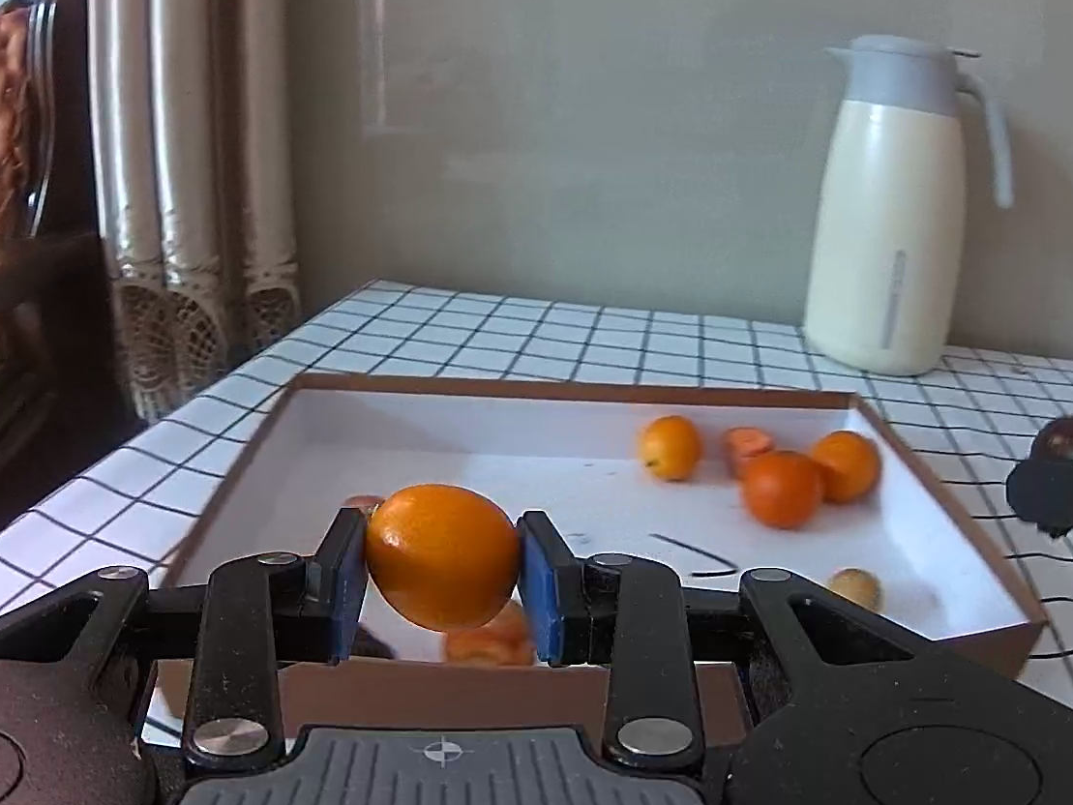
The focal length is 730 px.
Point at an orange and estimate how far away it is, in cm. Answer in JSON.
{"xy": [441, 552], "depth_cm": 13.2}
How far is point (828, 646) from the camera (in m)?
0.079
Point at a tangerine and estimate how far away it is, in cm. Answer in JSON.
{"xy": [780, 482], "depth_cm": 32.5}
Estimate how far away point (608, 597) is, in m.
0.102
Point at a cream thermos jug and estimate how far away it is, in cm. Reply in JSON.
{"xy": [892, 190], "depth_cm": 46.9}
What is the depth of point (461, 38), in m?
0.668
